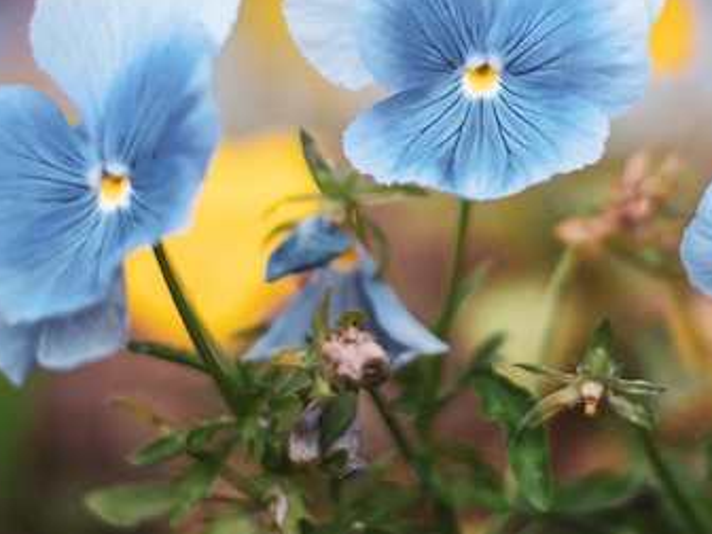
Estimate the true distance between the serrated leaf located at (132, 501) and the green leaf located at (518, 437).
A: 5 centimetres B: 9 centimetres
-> A
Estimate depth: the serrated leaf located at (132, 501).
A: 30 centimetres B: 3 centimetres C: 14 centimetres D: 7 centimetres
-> A
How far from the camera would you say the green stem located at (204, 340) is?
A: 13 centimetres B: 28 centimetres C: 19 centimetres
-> B
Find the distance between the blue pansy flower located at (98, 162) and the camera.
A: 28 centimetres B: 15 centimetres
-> A
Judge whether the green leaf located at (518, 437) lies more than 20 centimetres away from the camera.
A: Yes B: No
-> A
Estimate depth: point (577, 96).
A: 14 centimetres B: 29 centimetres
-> B
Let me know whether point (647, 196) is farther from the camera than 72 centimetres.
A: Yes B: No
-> B
